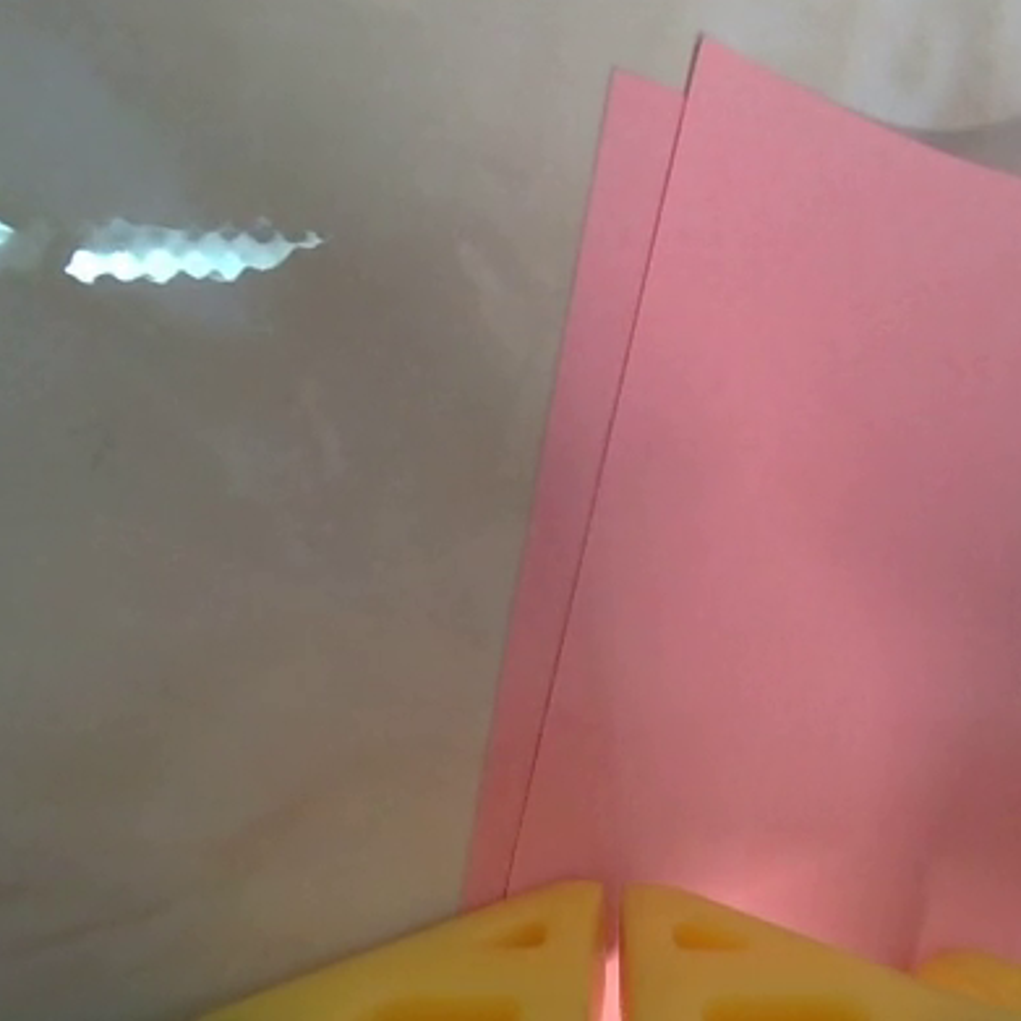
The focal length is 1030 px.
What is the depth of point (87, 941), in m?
0.062
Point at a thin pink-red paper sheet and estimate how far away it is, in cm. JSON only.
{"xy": [936, 434], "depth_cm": 9.8}
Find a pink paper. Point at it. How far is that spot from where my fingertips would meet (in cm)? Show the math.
Where the fingertips would meet: at (610, 929), depth ≈ 9.4 cm
Pink paper: at (638, 126), depth ≈ 6.9 cm
Forward = object depth - fingertip depth = 6.9 - 9.4 = -2.5 cm
Right of the fingertips ≈ 0.2 cm
Down from the fingertips ≈ -6.3 cm
Distance = sqrt(forward^2 + right^2 + down^2) = sqrt((-2.5)^2 + 0.2^2 + (-6.3)^2) = 6.8 cm
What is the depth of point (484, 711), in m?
0.077
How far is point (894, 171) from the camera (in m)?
0.086
